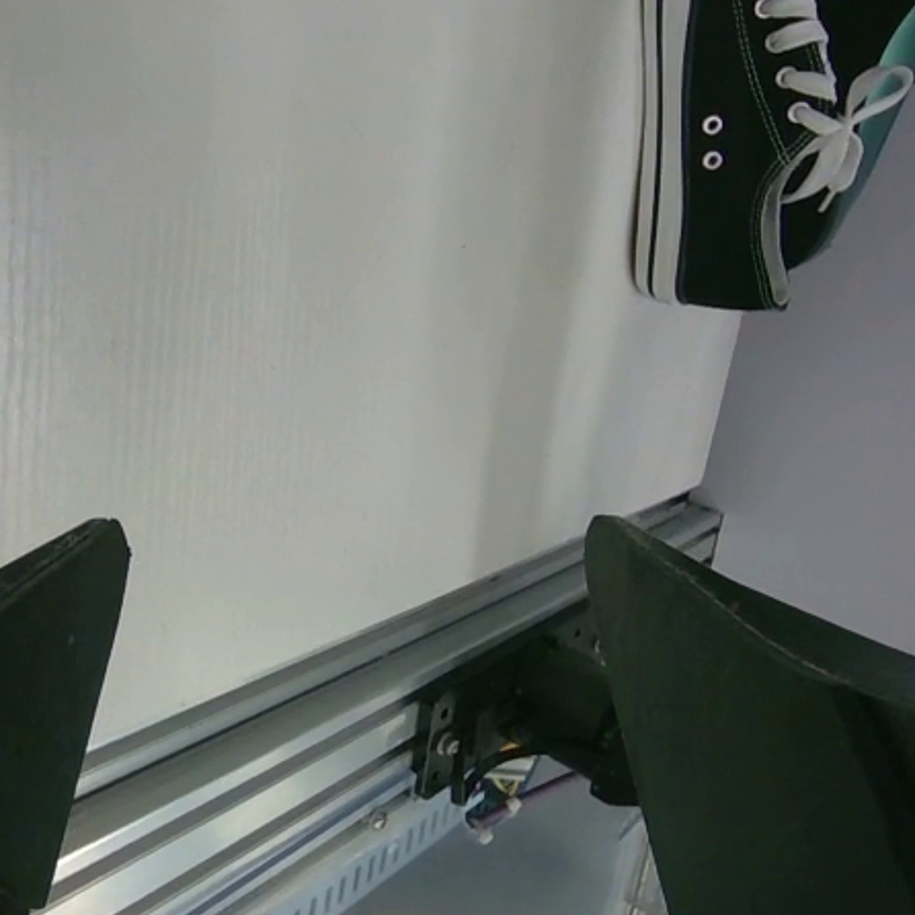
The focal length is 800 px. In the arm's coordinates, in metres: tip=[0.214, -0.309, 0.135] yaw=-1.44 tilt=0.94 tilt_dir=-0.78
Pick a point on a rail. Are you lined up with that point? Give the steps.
Rail: pixel (294, 733)
Spot straight below the gripper: (46, 406)
Offset right in the image ≈ 0.092 m
Offset up in the image ≈ -0.176 m
Image right, in the arm's axes = (cos(yaw), sin(yaw)) = (cos(-1.44), sin(-1.44)) = (0.130, -0.991)
Image up, in the arm's axes = (-sin(yaw), cos(yaw)) = (0.991, 0.130)
Move = offset right × image right + offset up × image up = 0.092 × (0.130, -0.991) + (-0.176) × (0.991, 0.130) = (-0.162, -0.114) m
Target = tip + move = (0.214, -0.309) + (-0.162, -0.114) = (0.052, -0.423) m
Length of the move = √((-0.162)² + (-0.114)²) = 0.198 m
Lined up (within 0.02 m)? 0.198 ≥ 0.02, so no
